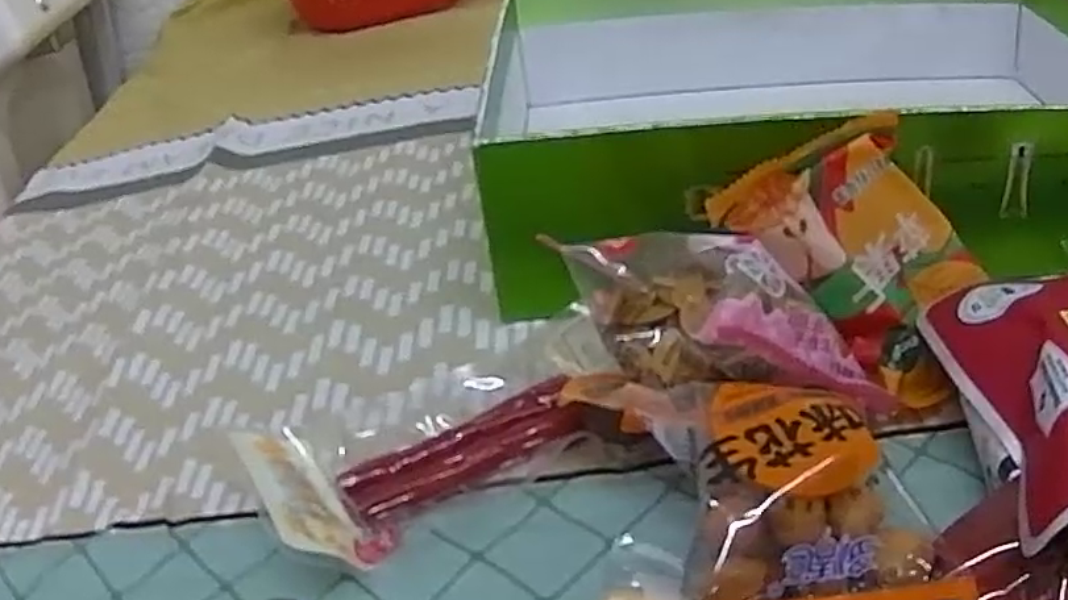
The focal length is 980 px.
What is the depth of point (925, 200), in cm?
31.2
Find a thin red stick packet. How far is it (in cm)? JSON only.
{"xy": [404, 480], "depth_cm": 27.4}
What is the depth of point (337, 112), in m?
0.540
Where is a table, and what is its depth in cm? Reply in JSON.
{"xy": [88, 342], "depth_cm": 36.1}
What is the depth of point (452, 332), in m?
0.346
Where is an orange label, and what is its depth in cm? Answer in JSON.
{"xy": [790, 442], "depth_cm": 22.3}
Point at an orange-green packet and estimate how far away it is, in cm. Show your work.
Location: (859, 250)
Endpoints: (792, 151), (938, 405)
Apparent size = √((938 − 792)² + (405 − 151)²) = 293 px
Physical size ≈ 8.8 cm
Depth = focal length × physical size ÷ apparent size = 980 × 8.8 ÷ 293 = 29.4 cm
